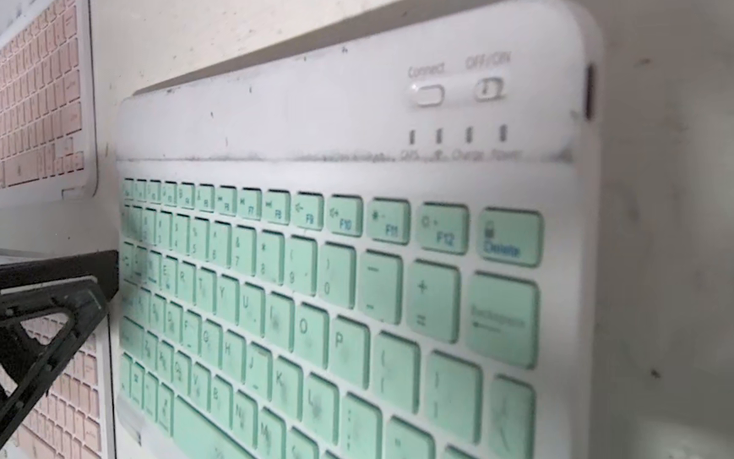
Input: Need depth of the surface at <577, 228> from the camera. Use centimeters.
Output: 10.2 cm or so.
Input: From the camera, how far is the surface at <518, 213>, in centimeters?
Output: 11.0 cm, roughly.
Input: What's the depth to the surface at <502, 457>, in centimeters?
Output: It's 11.3 cm away.
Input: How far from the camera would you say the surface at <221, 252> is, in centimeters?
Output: Approximately 19.7 cm.
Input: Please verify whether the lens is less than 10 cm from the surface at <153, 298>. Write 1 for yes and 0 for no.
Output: 0
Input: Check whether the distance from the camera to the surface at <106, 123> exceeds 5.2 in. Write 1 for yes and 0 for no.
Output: 1
